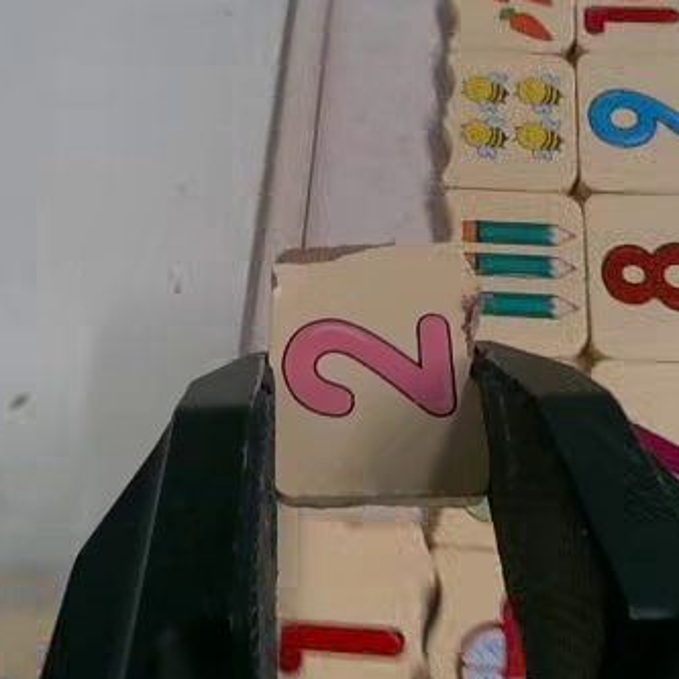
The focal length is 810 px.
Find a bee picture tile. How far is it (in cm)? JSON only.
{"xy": [508, 119], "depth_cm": 17.4}
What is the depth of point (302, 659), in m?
0.132
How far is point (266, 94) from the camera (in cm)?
18.9
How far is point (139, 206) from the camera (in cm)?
17.9
